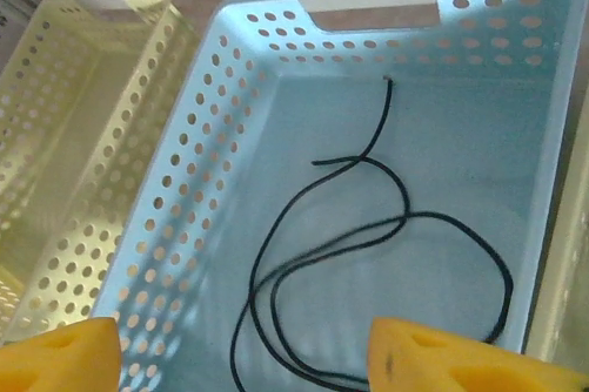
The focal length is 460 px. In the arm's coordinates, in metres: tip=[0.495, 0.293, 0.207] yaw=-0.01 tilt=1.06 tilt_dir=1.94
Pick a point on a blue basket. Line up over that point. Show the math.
Blue basket: pixel (219, 150)
Going straight down, the gripper lands at: (447, 384)
Offset right in the image ≈ -0.115 m
Offset up in the image ≈ 0.154 m
Image right, in the arm's axes = (cos(yaw), sin(yaw)) = (cos(-0.01), sin(-0.01)) = (1.000, -0.010)
Image up, in the arm's axes = (-sin(yaw), cos(yaw)) = (0.010, 1.000)
Move = offset right × image right + offset up × image up = -0.115 × (1.000, -0.010) + 0.154 × (0.010, 1.000) = (-0.113, 0.155) m
Target = tip + move = (0.495, 0.293) + (-0.113, 0.155) = (0.382, 0.448) m
Distance to move = √((-0.113)² + 0.155²) = 0.192 m
Lined up to begin with (within 0.02 m)? 0.192 ≥ 0.02, so no
